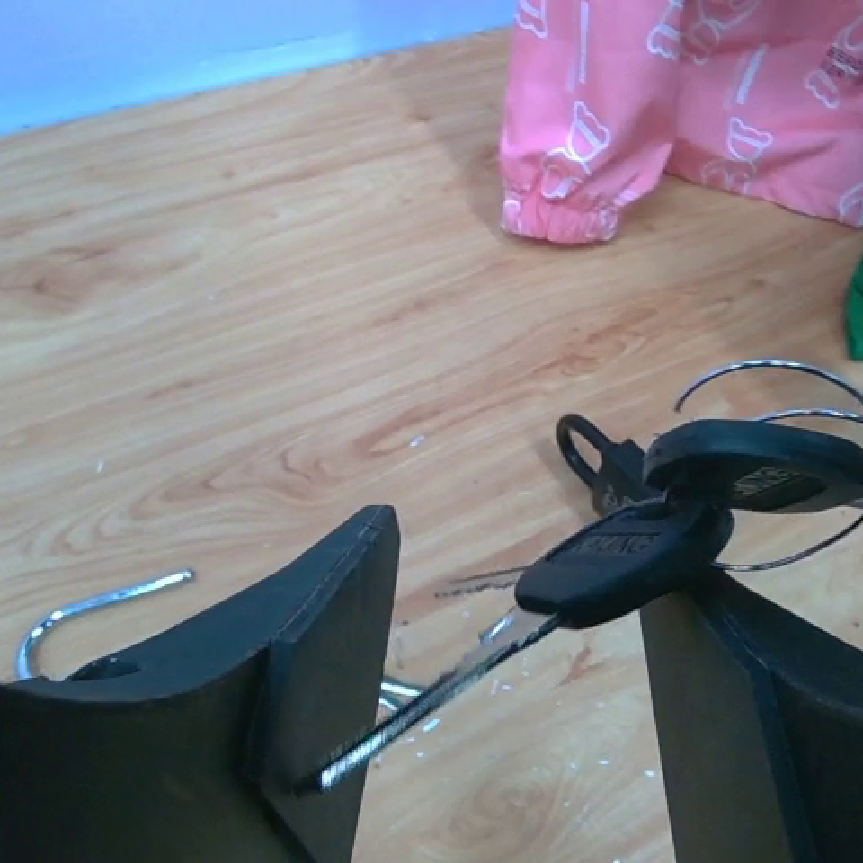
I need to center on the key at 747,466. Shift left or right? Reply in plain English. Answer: Compared with the jaws, the key at 747,466 is off to the right.
